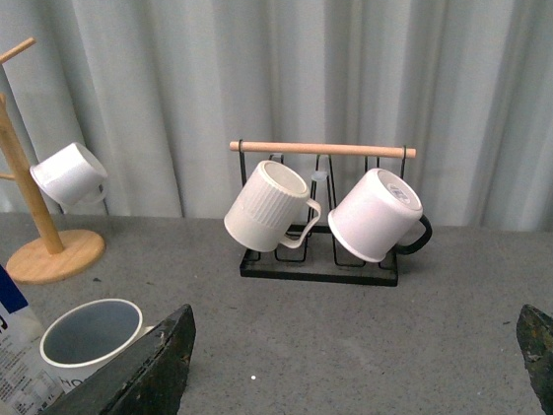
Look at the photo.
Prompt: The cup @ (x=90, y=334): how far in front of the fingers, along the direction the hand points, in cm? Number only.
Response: 20.0

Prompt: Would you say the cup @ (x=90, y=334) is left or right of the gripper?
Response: left

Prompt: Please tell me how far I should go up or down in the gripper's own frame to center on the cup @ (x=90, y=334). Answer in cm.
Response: down by 21.2

